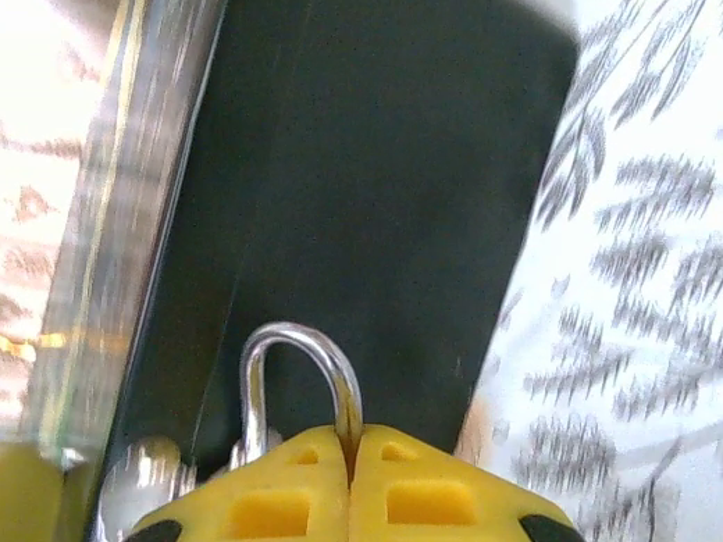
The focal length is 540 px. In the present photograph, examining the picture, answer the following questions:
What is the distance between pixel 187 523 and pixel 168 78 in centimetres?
8.1

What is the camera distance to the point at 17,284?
0.539 m

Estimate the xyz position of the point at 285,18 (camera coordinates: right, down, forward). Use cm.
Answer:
(-1.3, -4.4, 9.3)

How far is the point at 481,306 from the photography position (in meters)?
0.134

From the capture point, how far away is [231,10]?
8.8 centimetres

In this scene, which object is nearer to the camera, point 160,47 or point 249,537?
point 249,537

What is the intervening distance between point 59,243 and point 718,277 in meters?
0.563

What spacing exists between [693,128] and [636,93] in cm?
1.6

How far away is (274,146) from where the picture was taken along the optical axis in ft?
0.318

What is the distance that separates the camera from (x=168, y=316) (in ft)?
0.306

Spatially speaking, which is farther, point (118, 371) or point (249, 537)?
point (118, 371)

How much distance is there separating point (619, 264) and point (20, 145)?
497 millimetres

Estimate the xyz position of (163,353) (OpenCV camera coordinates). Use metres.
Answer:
(-0.034, 0.014, 0.093)

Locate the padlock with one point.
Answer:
(299, 331)

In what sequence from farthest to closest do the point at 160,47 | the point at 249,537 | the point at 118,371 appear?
the point at 160,47
the point at 118,371
the point at 249,537

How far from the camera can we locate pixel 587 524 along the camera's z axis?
0.361 ft

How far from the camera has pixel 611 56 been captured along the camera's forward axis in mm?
124

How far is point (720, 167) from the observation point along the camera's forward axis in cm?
10.1
